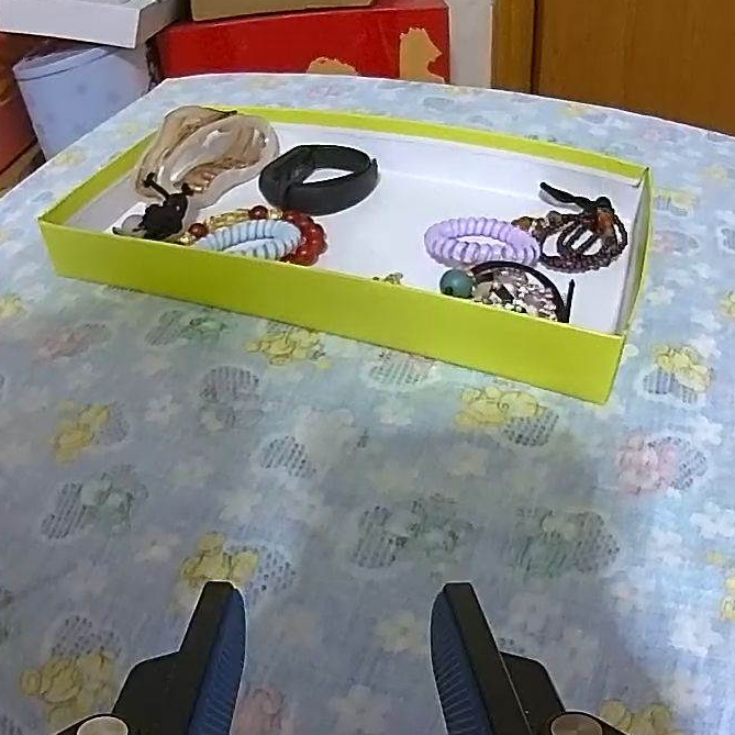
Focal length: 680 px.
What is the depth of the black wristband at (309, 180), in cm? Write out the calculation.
Real size ≈ 6.3 cm
Opposite edges: (258, 180), (378, 180)
Size in the image = 378 − 258 = 120 px
Distance = focal length × real size ÷ size in the image = 680 × 6.3 ÷ 120 = 35.7 cm
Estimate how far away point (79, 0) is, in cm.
66.8
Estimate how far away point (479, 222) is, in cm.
30.9
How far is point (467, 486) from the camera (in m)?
0.219
